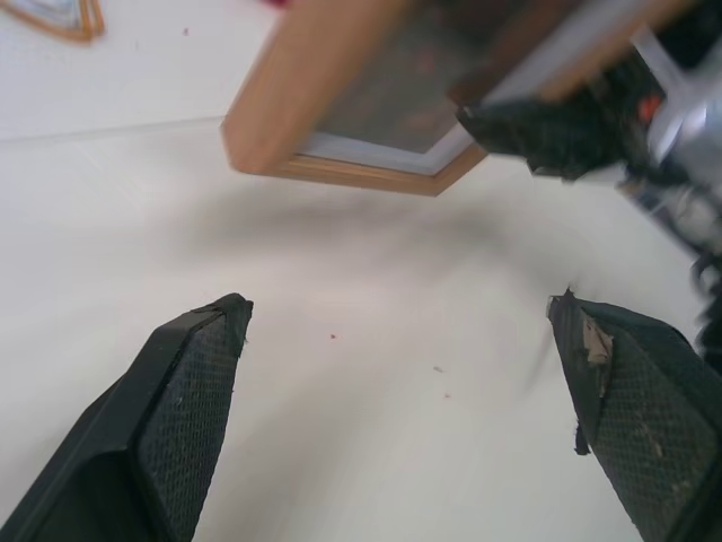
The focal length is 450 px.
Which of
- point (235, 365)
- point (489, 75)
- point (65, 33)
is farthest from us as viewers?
point (65, 33)

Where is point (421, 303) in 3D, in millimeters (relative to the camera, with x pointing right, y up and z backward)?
(36, -18, -267)

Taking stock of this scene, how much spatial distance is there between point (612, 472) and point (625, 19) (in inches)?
5.92

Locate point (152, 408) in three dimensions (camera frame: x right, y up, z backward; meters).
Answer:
(-0.029, -0.019, -0.061)

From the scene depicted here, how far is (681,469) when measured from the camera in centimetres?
6.0

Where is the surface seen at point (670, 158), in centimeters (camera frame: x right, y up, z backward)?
(13.3, 4.9, -18.9)

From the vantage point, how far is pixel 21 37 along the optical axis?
0.227 meters

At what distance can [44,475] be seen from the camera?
0.055 metres

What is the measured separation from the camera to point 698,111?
0.592 ft

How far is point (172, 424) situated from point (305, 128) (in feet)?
0.383

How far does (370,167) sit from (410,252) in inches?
3.14

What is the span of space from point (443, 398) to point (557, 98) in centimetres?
15.2

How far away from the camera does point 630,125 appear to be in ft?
0.633

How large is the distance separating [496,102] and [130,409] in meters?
0.172

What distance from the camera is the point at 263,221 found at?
0.230 metres

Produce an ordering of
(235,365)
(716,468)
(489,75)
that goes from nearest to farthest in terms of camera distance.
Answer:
(716,468) → (235,365) → (489,75)

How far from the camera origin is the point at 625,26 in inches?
6.04

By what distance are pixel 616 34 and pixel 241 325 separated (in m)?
0.162

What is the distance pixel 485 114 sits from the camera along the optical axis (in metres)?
0.175

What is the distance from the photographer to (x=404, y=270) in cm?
27.5

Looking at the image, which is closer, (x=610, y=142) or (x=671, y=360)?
(x=671, y=360)

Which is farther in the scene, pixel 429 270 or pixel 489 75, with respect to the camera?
pixel 429 270

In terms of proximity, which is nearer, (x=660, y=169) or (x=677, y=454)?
(x=677, y=454)
